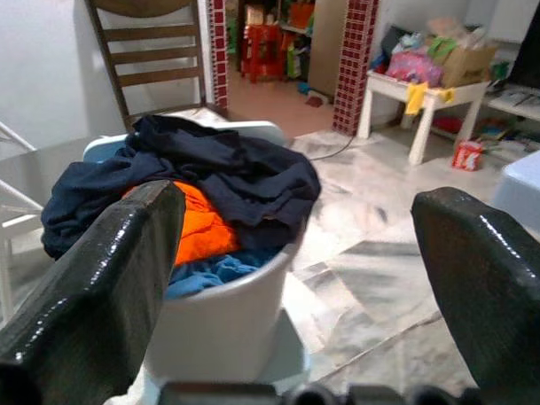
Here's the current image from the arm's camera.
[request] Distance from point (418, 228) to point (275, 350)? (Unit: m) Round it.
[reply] Close to 0.65 metres.
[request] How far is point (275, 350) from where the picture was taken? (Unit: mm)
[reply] Somewhere near 688 millimetres.
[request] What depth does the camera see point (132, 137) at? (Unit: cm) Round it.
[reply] About 55 centimetres from the camera.
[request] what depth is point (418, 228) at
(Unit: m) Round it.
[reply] Roughly 0.10 metres.
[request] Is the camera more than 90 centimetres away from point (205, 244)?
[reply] no
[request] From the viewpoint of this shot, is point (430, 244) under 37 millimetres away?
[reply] no
